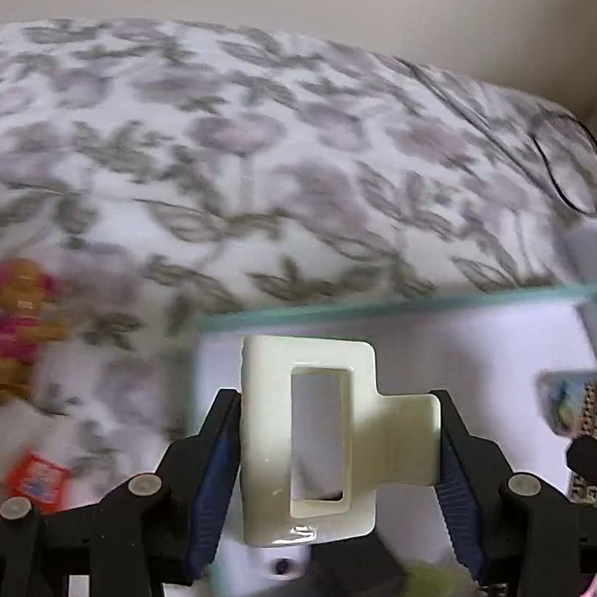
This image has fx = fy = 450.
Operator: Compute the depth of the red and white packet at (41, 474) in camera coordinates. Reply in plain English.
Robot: As far as I can tell, the red and white packet at (41, 474) is 161 mm from the camera.
